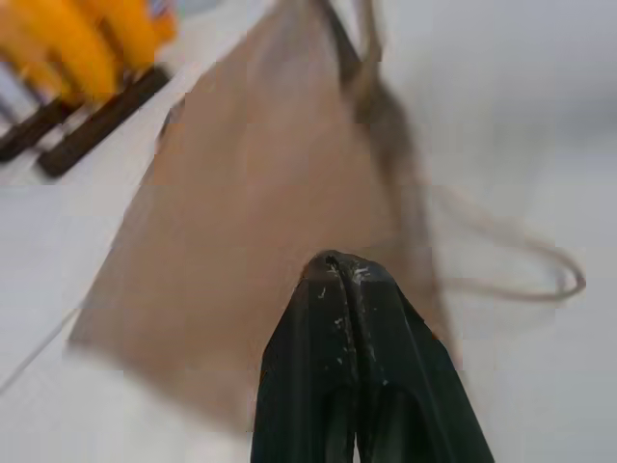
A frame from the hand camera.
Give me the depth of the point at (74,163). No need to be exact.
Answer: Approximately 41 cm
Give me the depth of the point at (119,104). No need to be exact.
Answer: Approximately 45 cm
Give me the depth of the point at (118,34). No need to be exact.
Answer: Approximately 43 cm
Give me the depth of the point at (530,280). No need to be exact.
Answer: Approximately 18 cm
Give me the depth of the point at (399,290). No need to be exact.
Answer: Approximately 7 cm
Give me the depth of the point at (57,184). No need to be exact.
Answer: Approximately 39 cm
i need the depth for the point at (118,45)
No need to be exact.
Answer: Approximately 44 cm
